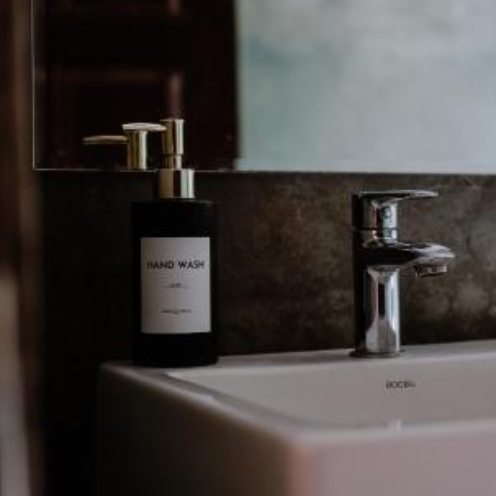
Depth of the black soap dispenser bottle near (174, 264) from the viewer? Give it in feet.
4.3 feet
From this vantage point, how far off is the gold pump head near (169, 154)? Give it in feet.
4.3 feet
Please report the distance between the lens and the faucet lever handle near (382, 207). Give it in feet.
4.6 feet
